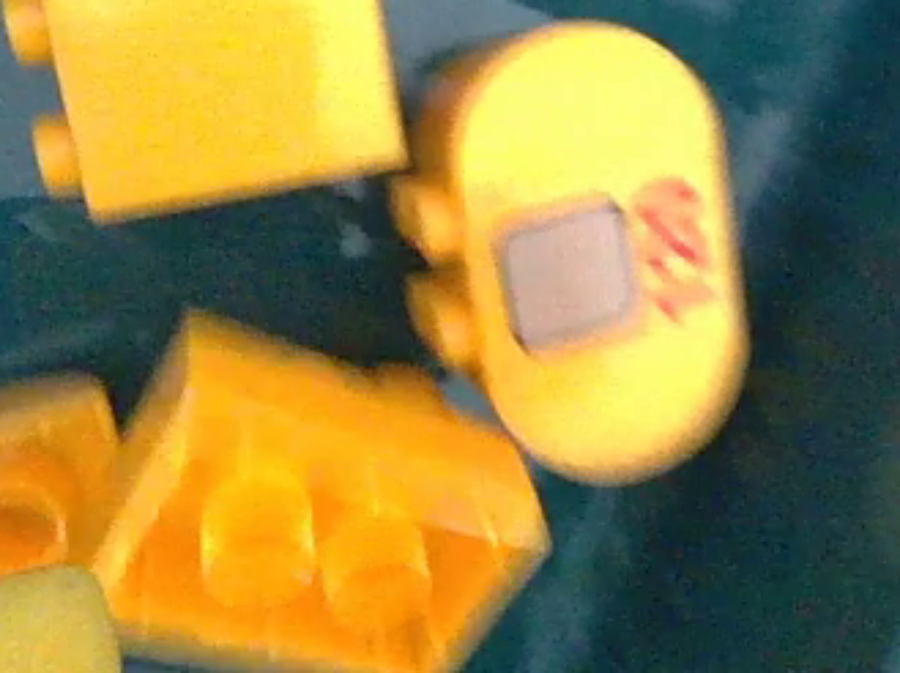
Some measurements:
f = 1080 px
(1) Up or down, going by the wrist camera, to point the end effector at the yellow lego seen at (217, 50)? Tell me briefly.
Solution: Go up to aim at the yellow lego seen at (217, 50).
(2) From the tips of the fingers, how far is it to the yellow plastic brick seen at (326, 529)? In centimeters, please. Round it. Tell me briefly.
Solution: Close to 5 centimeters.
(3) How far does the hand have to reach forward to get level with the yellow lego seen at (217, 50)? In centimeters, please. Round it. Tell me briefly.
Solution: Estimated 6 centimeters.
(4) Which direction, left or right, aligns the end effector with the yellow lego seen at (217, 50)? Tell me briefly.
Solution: Going by the photo, left.
